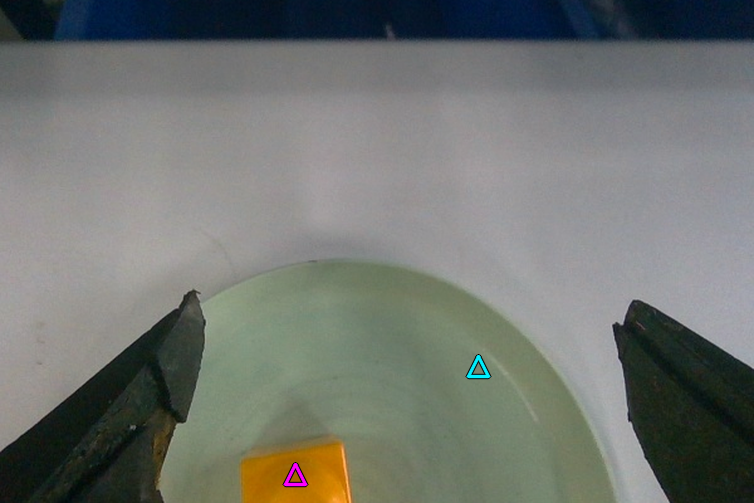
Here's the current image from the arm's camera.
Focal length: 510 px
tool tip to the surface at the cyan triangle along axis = 63 millimeters
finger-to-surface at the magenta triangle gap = 64 millimeters
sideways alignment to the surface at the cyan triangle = 36 millimeters to the right
